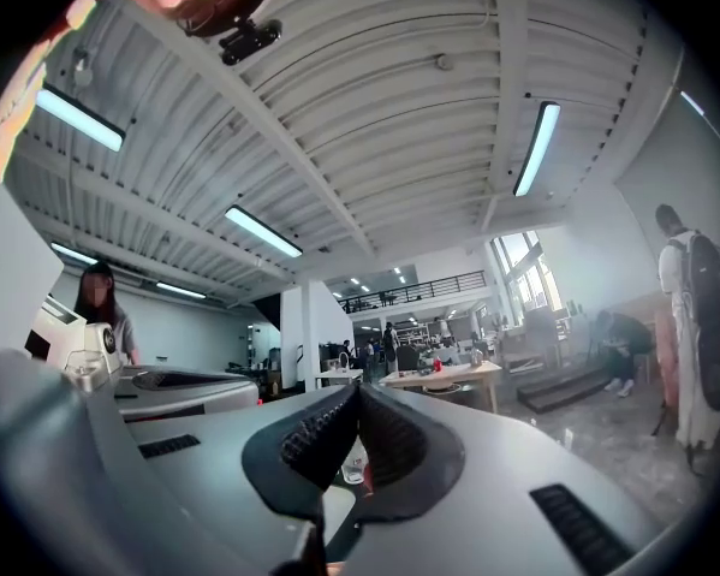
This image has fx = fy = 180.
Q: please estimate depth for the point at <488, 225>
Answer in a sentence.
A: The camera sees the point at <488, 225> at a depth of 275 cm.
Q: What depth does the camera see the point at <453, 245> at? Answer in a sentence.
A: The camera is separated from the point at <453, 245> by 299 cm.
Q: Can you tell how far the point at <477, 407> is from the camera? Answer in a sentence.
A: Measured from the camera, the point at <477, 407> is 199 cm away.
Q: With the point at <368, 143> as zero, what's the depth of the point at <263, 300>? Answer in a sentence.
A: The camera's distance to the point at <263, 300> is greater than its distance to the point at <368, 143> by 284 cm.
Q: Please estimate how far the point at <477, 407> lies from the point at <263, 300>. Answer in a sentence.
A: The 3D distance between the point at <477, 407> and the point at <263, 300> comes to 501 cm.
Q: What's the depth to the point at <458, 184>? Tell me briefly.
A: The point at <458, 184> is at a depth of 212 cm.
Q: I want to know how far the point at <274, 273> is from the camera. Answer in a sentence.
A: The picture puts the point at <274, 273> at a depth of 352 cm.
